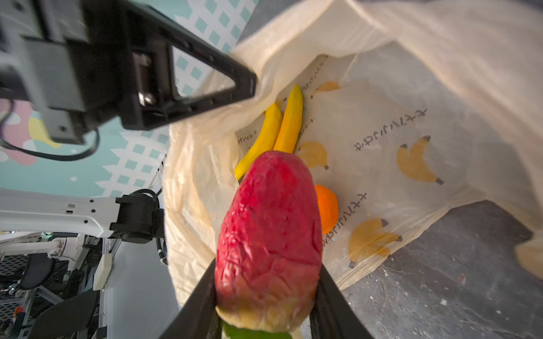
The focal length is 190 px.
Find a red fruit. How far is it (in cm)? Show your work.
Position in the image: (270, 238)
Edges: (220, 234), (322, 248)
Size in pixels = sqrt((322 - 220)^2 + (248 - 234)^2) = 103 px
Real size: about 4.2 cm
Depth = focal length * real size / size in pixels = 190 * 4.2 / 103 = 7.7 cm
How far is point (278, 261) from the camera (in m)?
0.070
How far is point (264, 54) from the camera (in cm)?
12.5
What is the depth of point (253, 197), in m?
0.079
